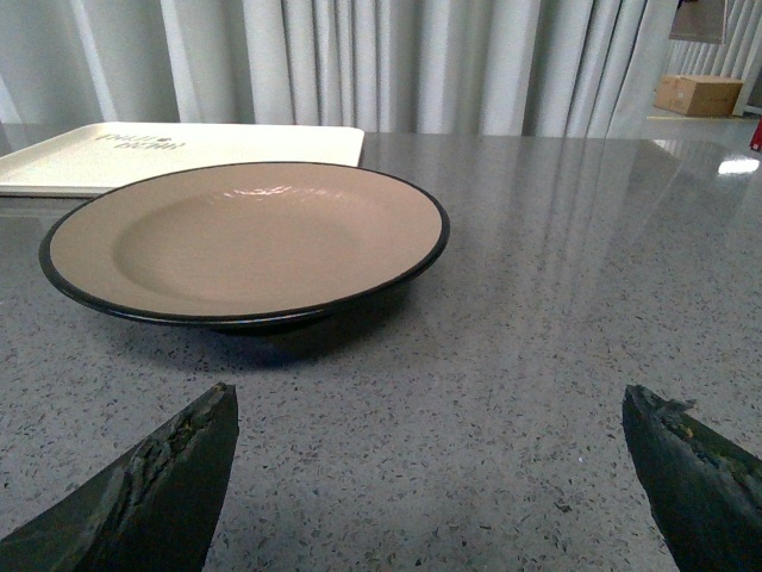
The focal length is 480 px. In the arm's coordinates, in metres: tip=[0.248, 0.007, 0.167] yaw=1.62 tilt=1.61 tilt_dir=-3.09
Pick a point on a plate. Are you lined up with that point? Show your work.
Plate: pixel (239, 232)
Going straight down, the gripper lands: below the picture
Error right in the picture ≈ -0.108 m
Error up in the picture ≈ 0.229 m
Picture right, in the arm's axes = (cos(yaw), sin(yaw)) = (cos(1.62), sin(1.62)) = (-0.049, 0.999)
Picture up, in the arm's axes = (-sin(yaw), cos(yaw)) = (-0.999, -0.049)
Move = error right · picture right + error up · picture up = -0.108 · (-0.049, 0.999) + 0.229 · (-0.999, -0.049) = (-0.223, -0.119) m
Target = tip + move = (0.248, 0.007) + (-0.223, -0.119) = (0.025, -0.112) m
Distance to move = √((-0.223)² + (-0.119)²) = 0.253 m
Lined up (within 0.02 m)? 0.253 ≥ 0.02, so no
